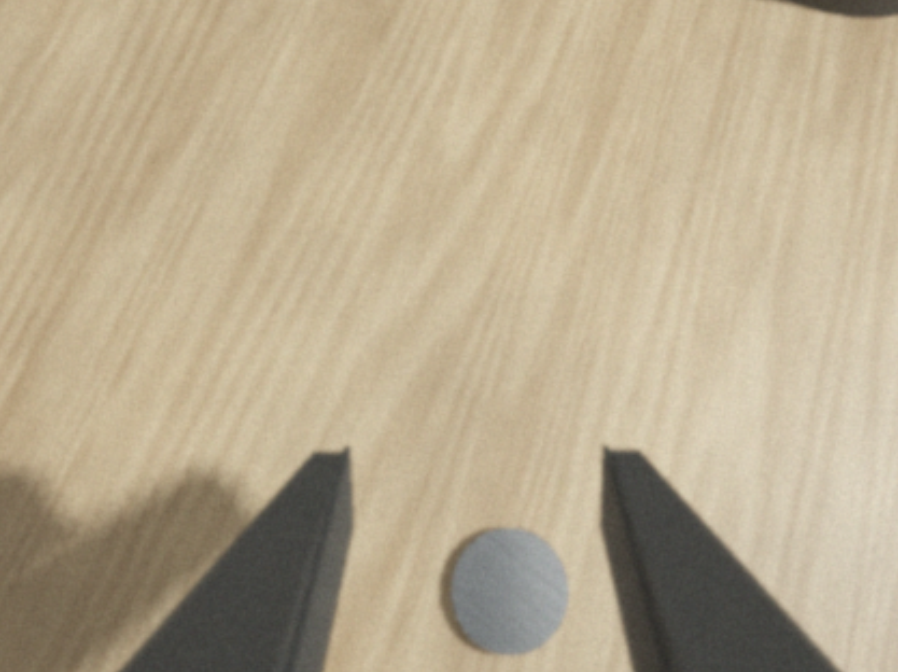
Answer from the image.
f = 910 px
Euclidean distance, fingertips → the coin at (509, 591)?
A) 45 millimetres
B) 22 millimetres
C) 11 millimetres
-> A
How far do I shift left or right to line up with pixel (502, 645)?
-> Right by 4 millimetres.
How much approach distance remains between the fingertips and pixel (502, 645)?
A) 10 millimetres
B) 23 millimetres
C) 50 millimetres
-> B
